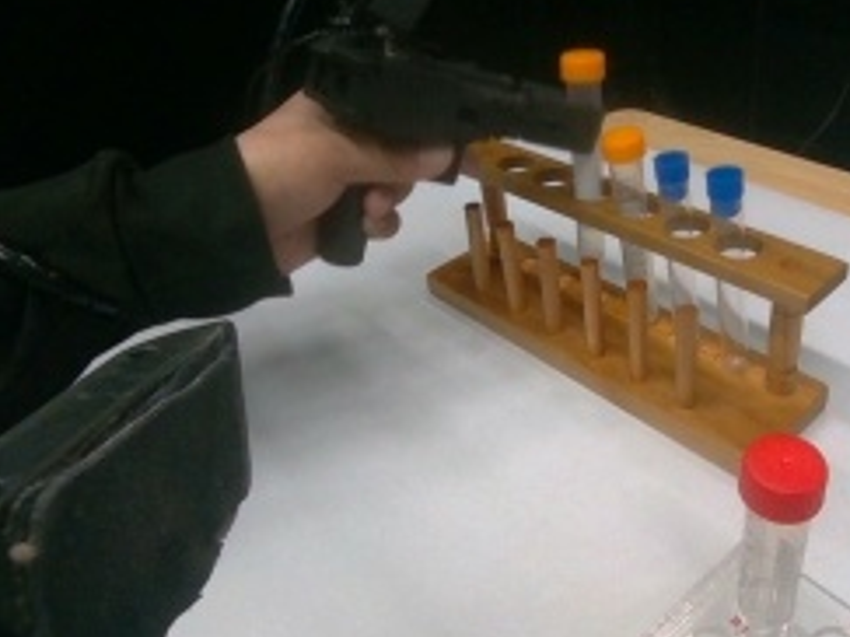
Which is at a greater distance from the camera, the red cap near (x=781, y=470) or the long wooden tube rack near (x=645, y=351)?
the long wooden tube rack
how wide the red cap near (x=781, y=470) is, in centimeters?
2.1 centimeters
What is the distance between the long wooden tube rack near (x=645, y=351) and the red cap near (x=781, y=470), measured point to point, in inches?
7.4 inches
